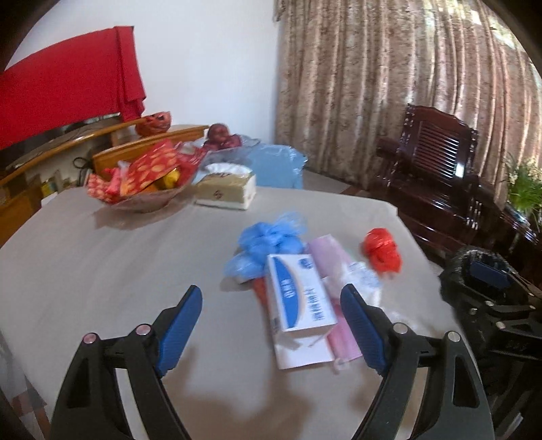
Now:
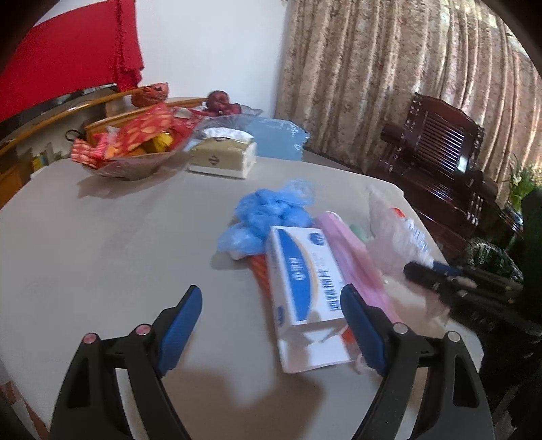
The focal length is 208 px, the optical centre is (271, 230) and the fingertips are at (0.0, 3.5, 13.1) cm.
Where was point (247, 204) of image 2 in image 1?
[248, 237]
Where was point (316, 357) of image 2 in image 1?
[306, 358]
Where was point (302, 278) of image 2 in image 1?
[292, 296]
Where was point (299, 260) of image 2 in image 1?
[290, 282]
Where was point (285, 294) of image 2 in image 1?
[278, 308]
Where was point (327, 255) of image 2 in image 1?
[314, 276]
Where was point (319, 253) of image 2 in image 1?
[307, 275]
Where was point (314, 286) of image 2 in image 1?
[301, 302]
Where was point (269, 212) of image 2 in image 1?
[266, 243]
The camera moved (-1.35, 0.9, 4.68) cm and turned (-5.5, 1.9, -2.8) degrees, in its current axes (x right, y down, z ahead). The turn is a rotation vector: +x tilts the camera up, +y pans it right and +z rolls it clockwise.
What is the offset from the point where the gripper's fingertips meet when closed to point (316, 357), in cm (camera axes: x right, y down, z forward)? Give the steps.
Same point in image 1: (306, 358)
Lens distortion: too large to triangulate
Depth by eye: about 13.9 cm
Right of the camera: about 3.6 cm
Down from the camera: about 10.0 cm
From the fingertips = (right, down, depth) - fingertips = (3.6, 10.0, 13.9) - (0.0, 3.5, 13.1) = (3.6, 6.5, 0.8) cm
If I closed now, would that point be between the fingertips? no
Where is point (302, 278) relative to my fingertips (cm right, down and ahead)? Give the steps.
Same point in image 1: (292, 296)
Lens distortion: small
With the camera's turn undone = (292, 296) rotated by (5.5, -1.9, 2.8) degrees = (282, 275)
Shift in x = 282 - 302 = -20 px
Pixels from centre = 282 - 271 = 11 px
Depth = (focal length * move right - pixels from centre * move ahead) / shift = (208 * (-1.35) - 11 * 4.68) / (-20) = (-280.8 - 51.48) / (-20) = -332.28 / (-20) = 16.6 cm
Right of the camera = (x - centre x) * depth / focal length = (302 - 271) * 16.6 / 208 = 2.5 cm
Down from the camera = (y - centre y) * depth / focal length = (278 - 230) * 16.6 / 208 = 3.8 cm
From the fingertips = (right, down, depth) - fingertips = (2.5, 3.8, 16.6) - (0.0, 3.5, 13.1) = (2.5, 0.3, 3.5) cm
If I closed now, would that point be between the fingertips? no
